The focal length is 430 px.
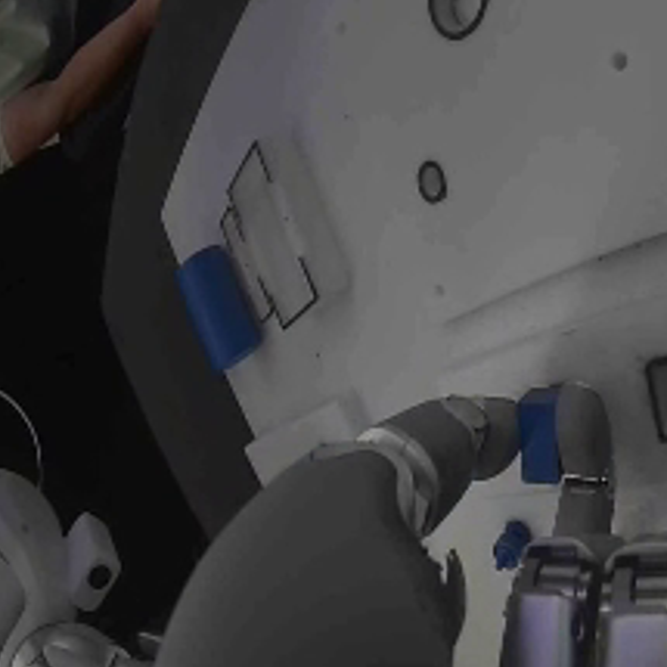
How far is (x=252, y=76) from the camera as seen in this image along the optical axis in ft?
0.728

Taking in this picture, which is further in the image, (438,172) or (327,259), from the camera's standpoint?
(327,259)

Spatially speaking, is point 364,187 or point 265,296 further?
point 265,296

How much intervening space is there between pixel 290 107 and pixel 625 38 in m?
0.152

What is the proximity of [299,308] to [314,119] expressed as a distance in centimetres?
7.0

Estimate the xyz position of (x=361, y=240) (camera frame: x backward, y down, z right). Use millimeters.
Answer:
(-195, -34, 11)

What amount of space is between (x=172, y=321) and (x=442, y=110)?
0.345 metres

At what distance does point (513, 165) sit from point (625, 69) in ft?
0.136

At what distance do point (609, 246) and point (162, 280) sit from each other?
38.9 cm

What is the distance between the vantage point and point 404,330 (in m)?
0.190

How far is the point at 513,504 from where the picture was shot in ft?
0.564

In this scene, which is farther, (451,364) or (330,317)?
(330,317)

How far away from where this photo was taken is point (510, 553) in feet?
0.531

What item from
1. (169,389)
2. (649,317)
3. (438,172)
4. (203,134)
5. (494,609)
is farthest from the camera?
(169,389)

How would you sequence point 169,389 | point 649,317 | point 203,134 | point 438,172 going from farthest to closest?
1. point 169,389
2. point 203,134
3. point 438,172
4. point 649,317

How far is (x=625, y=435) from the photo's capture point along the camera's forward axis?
113 mm

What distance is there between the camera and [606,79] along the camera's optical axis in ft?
0.313

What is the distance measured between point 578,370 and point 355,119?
0.375 feet

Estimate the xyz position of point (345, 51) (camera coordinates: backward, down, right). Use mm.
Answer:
(-163, -90, -1)

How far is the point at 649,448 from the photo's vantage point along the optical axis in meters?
0.107

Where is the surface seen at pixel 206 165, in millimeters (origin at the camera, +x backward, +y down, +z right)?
(-279, -89, -85)

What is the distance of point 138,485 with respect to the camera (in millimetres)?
775

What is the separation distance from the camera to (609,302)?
4.59 inches
